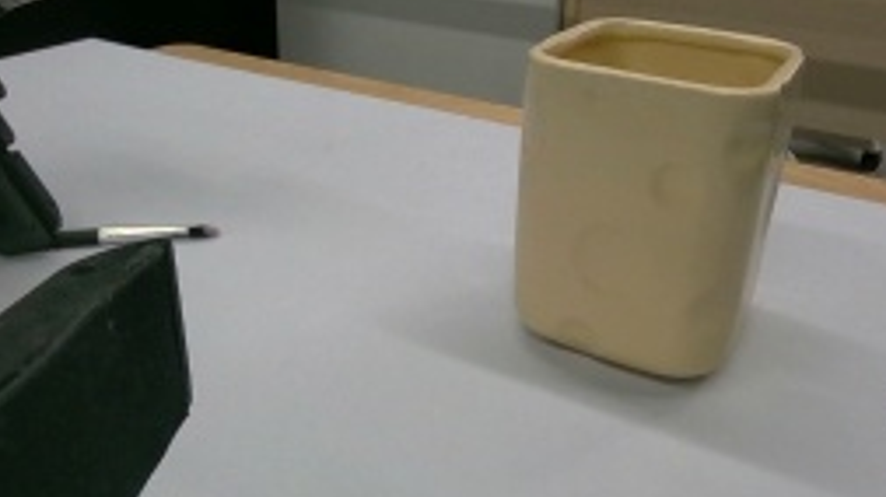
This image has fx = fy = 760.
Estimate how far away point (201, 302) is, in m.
0.308
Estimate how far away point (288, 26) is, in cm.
193.8
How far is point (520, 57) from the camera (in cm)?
163.8
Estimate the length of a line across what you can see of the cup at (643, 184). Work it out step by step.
Real size ≈ 12.9 cm
Endpoints: (615, 361), (670, 26)
Apparent size = √((670 − 615)² + (361 − 26)²) = 339 px
